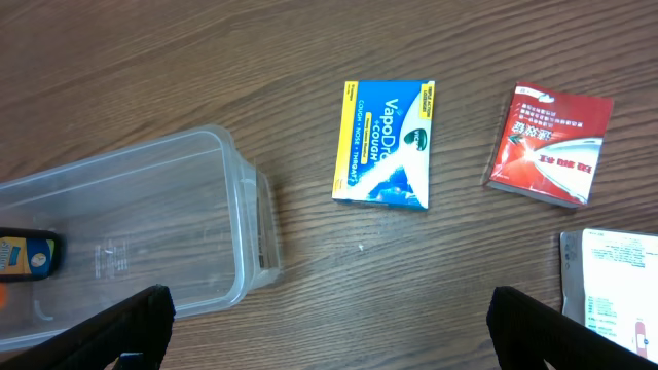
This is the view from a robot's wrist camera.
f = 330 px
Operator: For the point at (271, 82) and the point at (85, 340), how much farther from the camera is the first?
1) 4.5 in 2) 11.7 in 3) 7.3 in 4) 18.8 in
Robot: 2)
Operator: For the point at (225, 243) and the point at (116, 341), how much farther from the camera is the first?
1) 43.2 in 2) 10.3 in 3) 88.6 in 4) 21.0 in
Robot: 2)
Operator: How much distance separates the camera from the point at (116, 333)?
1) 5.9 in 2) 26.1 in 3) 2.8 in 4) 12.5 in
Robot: 3)
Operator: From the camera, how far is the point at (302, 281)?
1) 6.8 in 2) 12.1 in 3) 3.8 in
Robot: 2)
